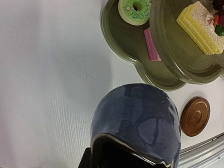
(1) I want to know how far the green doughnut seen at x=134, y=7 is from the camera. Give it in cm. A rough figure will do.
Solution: 26 cm.
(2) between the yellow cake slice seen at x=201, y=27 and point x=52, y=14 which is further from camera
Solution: Point x=52, y=14.
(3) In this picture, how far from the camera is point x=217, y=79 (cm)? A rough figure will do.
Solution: 36 cm.
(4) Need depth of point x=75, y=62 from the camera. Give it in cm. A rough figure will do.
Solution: 27 cm.
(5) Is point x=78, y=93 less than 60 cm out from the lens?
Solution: Yes.
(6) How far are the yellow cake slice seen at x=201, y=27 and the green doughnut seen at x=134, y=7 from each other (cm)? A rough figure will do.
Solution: 16 cm.
